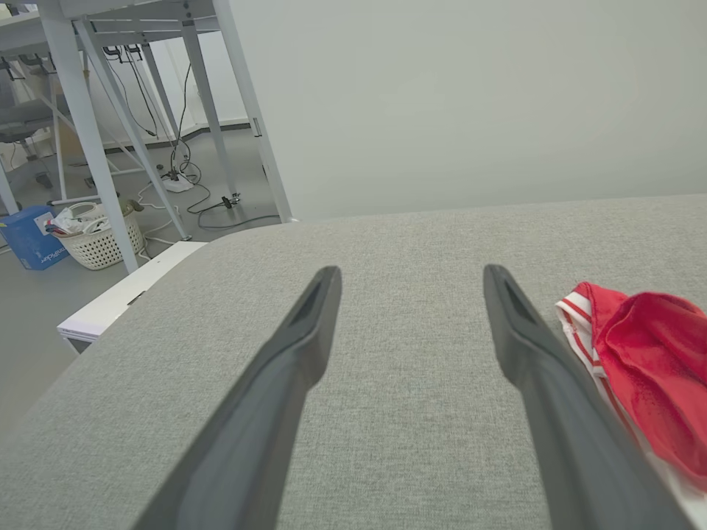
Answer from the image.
<question>Using depth, how far is point (121, 39) from the basket at (99, 238)?</question>
<answer>Around 80.3 cm.</answer>
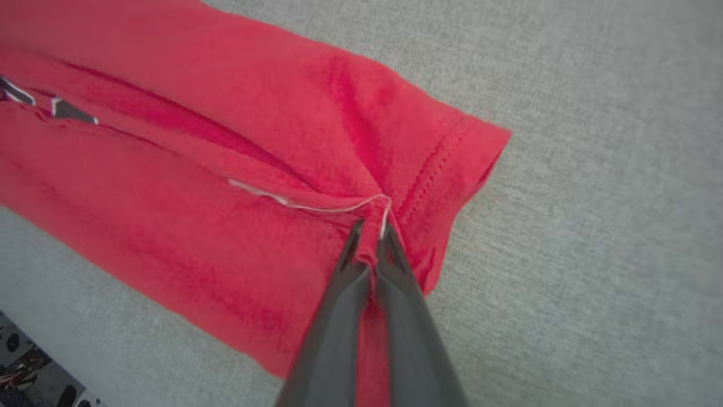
<question>Using depth, how far is point (251, 152) from the garment at (197, 187)?</question>
<answer>Around 3.1 cm.</answer>
